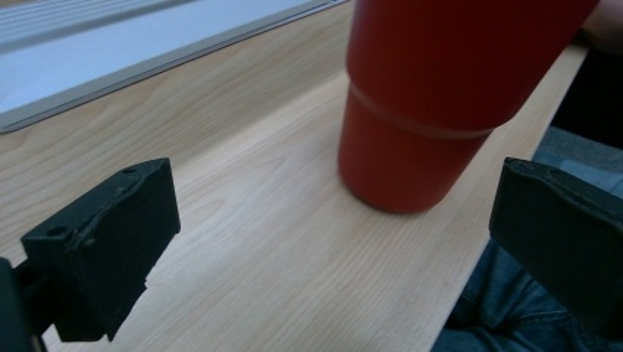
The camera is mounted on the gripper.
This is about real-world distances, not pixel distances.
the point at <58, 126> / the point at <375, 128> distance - 201mm
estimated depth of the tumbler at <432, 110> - 123mm
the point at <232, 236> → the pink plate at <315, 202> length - Not in the image
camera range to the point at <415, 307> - 147mm
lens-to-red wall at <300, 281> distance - Not in the image
